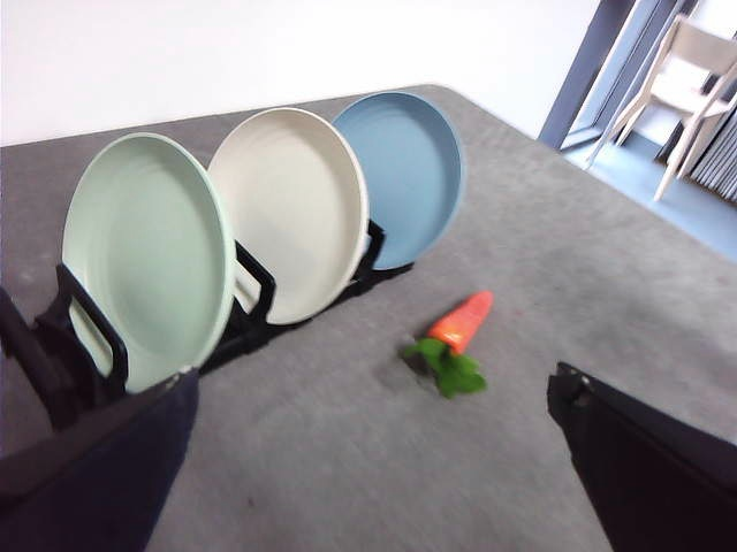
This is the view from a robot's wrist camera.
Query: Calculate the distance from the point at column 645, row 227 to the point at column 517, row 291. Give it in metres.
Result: Roughly 0.356 m in a straight line.
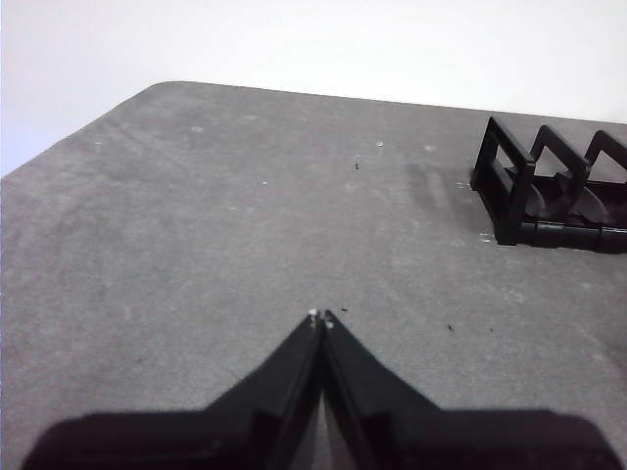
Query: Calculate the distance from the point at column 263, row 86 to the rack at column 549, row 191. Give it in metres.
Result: Roughly 0.482 m in a straight line.
